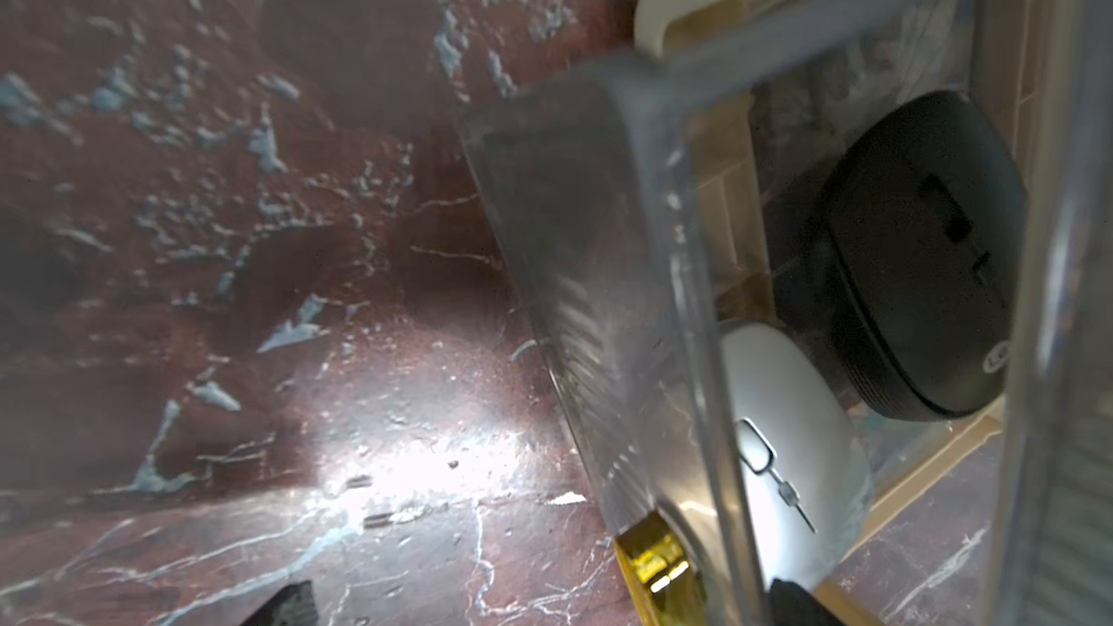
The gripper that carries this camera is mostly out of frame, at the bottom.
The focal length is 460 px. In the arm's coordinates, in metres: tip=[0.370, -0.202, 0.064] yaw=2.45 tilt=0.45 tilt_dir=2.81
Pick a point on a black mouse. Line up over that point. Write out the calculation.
Black mouse: pixel (922, 199)
Where the gripper would land: (474, 480)
Offset right in the picture ≈ 0.122 m
Offset up in the picture ≈ 0.072 m
Picture right, in the arm's axes = (cos(yaw), sin(yaw)) = (cos(2.45), sin(2.45)) = (-0.770, 0.638)
Picture up, in the arm's axes = (-sin(yaw), cos(yaw)) = (-0.638, -0.770)
Move = offset right * picture right + offset up * picture up = 0.122 * (-0.770, 0.638) + 0.072 * (-0.638, -0.770) = (-0.140, 0.022) m
Goal = tip + move = (0.370, -0.202) + (-0.140, 0.022) = (0.230, -0.180) m
Length of the move = sqrt((-0.140)^2 + 0.022^2) = 0.142 m
Already lined up (within 0.02 m)? 0.142 >= 0.02, so no
